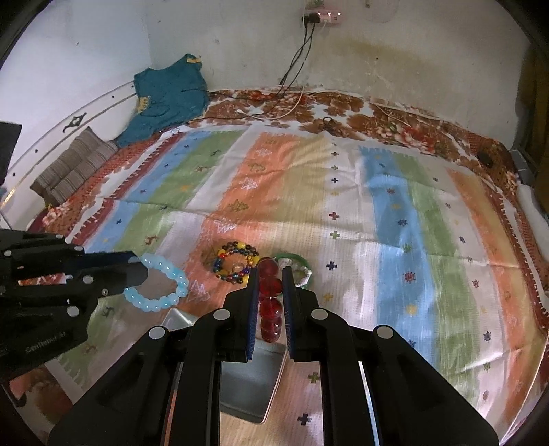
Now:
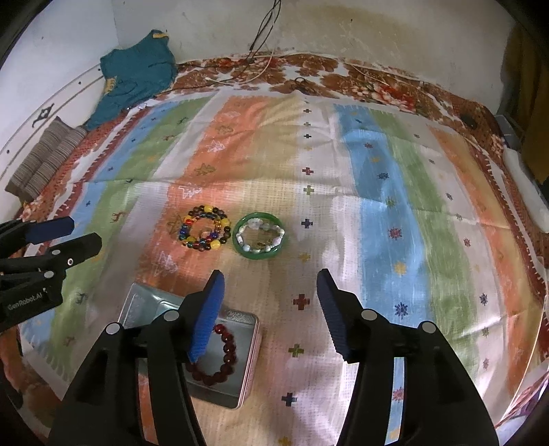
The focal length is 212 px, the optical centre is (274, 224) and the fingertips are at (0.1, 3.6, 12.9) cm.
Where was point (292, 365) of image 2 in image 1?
[309, 390]
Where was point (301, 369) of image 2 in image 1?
[317, 394]
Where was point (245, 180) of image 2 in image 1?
[277, 221]
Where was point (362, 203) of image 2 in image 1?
[382, 249]
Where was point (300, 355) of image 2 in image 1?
[318, 381]
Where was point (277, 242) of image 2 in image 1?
[304, 282]
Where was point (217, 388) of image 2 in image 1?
[241, 408]
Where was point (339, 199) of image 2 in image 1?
[361, 245]
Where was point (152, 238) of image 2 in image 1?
[185, 267]
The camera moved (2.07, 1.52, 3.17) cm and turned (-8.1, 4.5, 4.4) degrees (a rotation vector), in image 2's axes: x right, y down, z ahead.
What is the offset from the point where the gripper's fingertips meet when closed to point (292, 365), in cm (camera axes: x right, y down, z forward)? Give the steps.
In image 1: (309, 390)
Lens distortion: too large to triangulate
Depth by eye ≈ 18.7 cm
Right of the camera ≈ 1.9 cm
Down from the camera ≈ 14.9 cm
Offset = (right, down, depth) − fingertips = (1.9, 14.9, 18.7) − (0.1, 3.6, 12.9) = (1.8, 11.3, 5.8) cm
Would closing now pinch that exact spot? no
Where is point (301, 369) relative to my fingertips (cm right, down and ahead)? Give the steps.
In image 1: (317, 394)
Lens distortion: too large to triangulate
Depth by eye ≈ 18.3 cm
Right of the camera ≈ 2.8 cm
Down from the camera ≈ 15.3 cm
Offset = (right, down, depth) − fingertips = (2.8, 15.3, 18.3) − (0.1, 3.6, 12.9) = (2.7, 11.7, 5.4) cm
Would closing now pinch that exact spot? no
